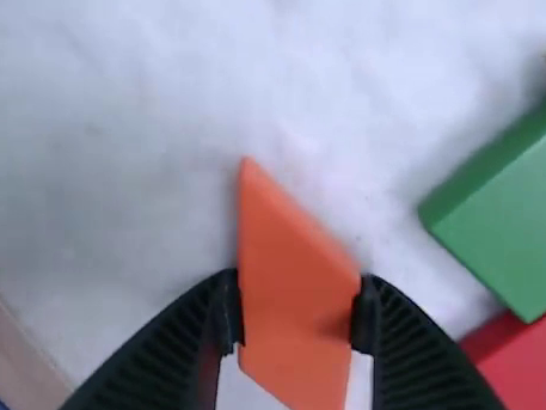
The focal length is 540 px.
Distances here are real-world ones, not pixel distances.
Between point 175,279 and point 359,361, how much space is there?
0.152 feet

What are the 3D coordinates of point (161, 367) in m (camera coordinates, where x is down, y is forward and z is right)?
(0.028, 0.093, -0.019)

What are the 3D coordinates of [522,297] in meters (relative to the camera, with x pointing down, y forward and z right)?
(0.019, 0.108, 0.052)

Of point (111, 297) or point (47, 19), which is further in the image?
point (111, 297)

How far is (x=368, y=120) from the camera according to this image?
0.310 feet

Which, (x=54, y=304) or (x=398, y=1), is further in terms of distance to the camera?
(x=54, y=304)

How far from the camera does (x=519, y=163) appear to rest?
9.5 centimetres

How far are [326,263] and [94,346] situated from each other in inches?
2.21

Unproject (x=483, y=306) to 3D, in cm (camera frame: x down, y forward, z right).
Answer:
(2.2, 11.6, 4.6)

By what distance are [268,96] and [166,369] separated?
0.164ft

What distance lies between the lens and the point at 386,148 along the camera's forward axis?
97 millimetres

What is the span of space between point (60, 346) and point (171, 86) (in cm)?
6.6

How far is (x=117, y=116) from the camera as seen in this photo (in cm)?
9.7

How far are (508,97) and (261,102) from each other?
0.043 m

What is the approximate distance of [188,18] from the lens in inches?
3.48

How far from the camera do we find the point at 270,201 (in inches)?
3.98

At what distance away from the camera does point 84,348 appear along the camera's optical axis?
0.123 meters

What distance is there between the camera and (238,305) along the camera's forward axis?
113mm

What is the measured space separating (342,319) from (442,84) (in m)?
0.053

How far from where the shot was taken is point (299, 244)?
4.16 inches

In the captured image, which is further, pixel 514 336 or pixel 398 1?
pixel 514 336
